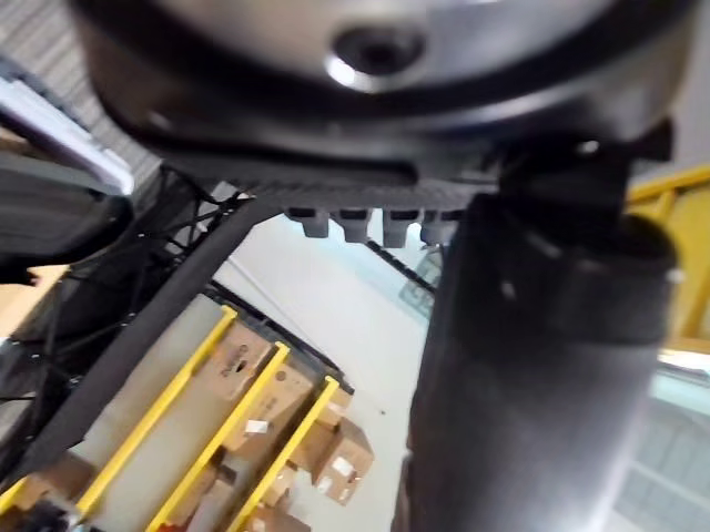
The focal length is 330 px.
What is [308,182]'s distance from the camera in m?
0.066

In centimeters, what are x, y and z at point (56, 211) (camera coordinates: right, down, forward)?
(-33.7, -7.7, 35.1)

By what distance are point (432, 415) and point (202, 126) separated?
0.063 metres

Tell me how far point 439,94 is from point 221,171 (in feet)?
0.135

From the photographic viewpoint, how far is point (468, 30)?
0.043 meters

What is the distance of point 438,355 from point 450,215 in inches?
2.03

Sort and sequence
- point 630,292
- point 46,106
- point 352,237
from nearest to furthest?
point 630,292 → point 352,237 → point 46,106

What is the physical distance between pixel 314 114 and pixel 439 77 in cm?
1.9

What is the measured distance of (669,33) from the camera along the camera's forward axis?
0.143 ft

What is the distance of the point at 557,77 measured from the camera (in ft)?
0.150

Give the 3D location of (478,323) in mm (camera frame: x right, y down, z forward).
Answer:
(17, 6, 53)

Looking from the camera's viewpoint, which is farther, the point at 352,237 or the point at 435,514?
the point at 352,237

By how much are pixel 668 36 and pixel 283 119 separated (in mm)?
56

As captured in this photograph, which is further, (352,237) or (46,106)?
(46,106)

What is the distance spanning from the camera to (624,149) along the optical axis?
5.2 centimetres

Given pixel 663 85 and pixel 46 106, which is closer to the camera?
pixel 663 85

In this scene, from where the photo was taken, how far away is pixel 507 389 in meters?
0.051

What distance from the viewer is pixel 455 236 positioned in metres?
0.059

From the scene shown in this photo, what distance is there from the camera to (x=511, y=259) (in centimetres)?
4.8

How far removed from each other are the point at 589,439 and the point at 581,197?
35mm

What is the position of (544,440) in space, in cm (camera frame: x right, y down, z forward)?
(2.6, 2.4, 5.0)

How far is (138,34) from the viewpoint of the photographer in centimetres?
4.5

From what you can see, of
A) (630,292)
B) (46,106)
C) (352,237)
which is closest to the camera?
(630,292)
